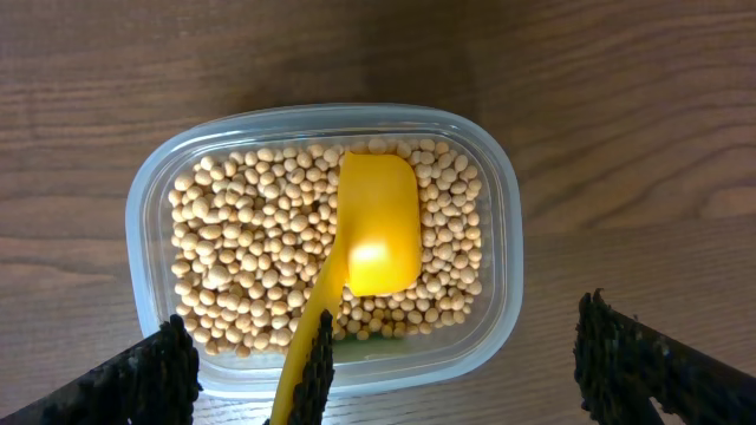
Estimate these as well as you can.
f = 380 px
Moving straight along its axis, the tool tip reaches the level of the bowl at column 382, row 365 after 2 inches.
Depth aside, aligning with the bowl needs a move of 0 inches to the right and 2 inches down.
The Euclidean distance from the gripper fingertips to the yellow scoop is 2 inches.
